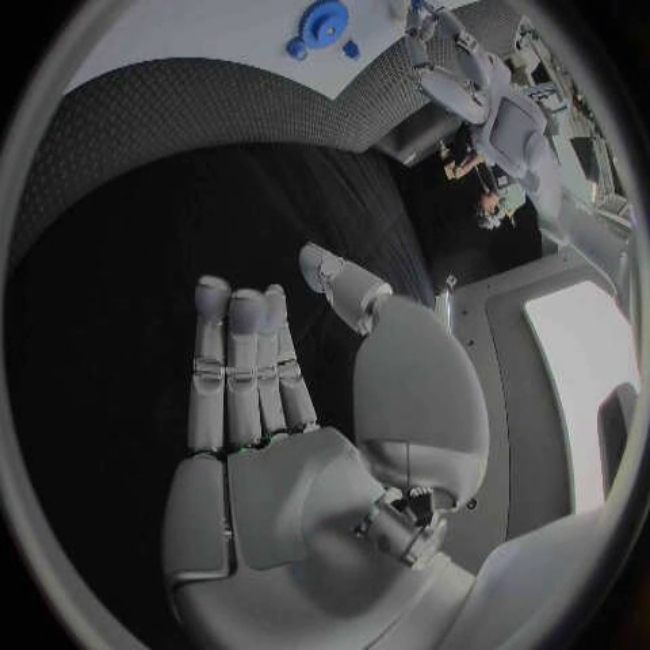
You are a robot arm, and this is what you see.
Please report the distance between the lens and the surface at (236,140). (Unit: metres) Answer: 0.220
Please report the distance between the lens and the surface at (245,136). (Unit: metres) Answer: 0.225
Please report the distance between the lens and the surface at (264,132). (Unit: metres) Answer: 0.245
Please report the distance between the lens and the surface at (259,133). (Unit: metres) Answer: 0.240
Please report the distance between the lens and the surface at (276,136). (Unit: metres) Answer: 0.276
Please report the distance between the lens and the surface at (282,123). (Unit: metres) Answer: 0.252
